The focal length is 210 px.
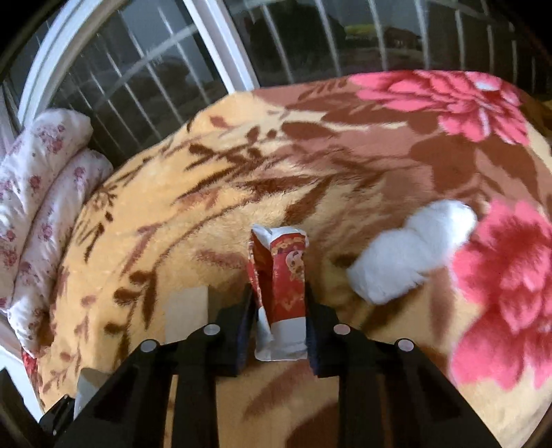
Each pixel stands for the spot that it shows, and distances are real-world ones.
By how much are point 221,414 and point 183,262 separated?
129 mm

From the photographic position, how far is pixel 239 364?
68mm

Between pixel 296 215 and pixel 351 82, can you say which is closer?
pixel 296 215

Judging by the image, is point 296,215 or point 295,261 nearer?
point 295,261

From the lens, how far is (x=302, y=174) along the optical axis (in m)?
0.189

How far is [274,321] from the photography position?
3.99 inches

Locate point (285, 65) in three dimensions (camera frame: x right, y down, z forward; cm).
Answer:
(1.8, -38.7, 35.5)

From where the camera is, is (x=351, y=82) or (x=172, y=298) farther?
(x=351, y=82)

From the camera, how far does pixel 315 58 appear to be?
331 millimetres

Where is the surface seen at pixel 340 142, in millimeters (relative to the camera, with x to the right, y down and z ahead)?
(66, -101, 200)

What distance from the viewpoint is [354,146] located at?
0.628ft

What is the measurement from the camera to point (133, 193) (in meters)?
0.292

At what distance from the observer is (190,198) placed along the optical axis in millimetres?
220

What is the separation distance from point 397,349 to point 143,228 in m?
0.270

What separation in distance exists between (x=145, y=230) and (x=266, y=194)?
0.155 m

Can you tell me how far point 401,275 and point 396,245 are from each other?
16 mm

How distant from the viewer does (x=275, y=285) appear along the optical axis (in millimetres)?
110

